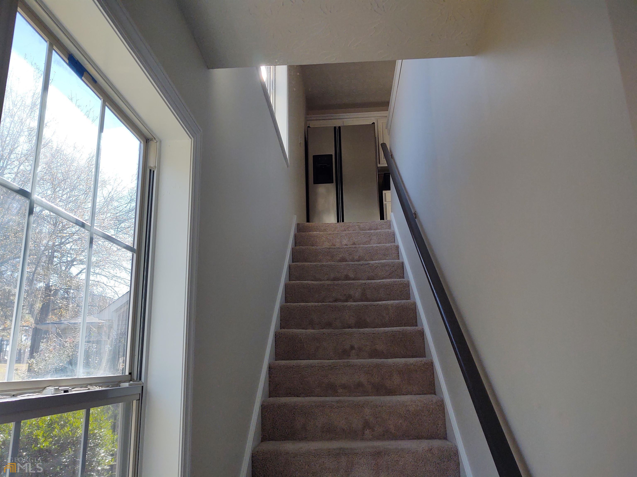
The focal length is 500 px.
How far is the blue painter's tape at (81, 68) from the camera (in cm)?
118.8
